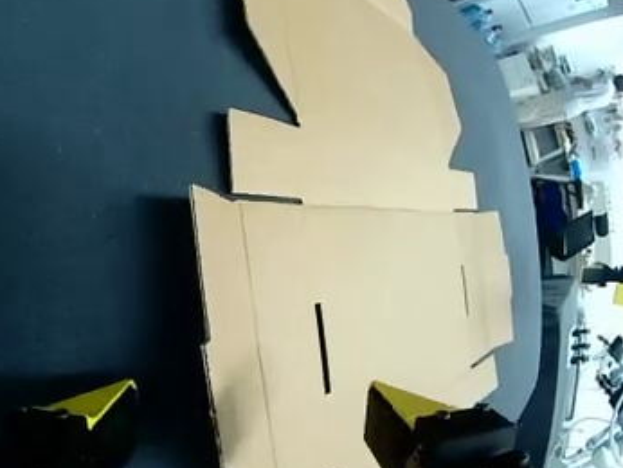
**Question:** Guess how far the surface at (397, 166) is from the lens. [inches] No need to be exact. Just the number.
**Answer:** 10

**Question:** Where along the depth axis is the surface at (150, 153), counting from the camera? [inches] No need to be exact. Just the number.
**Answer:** 5

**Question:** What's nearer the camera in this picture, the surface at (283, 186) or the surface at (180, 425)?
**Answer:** surface at (180, 425)

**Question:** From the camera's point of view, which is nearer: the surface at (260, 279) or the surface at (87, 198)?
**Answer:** surface at (87, 198)

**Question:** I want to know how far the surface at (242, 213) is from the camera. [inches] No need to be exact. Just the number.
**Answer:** 6

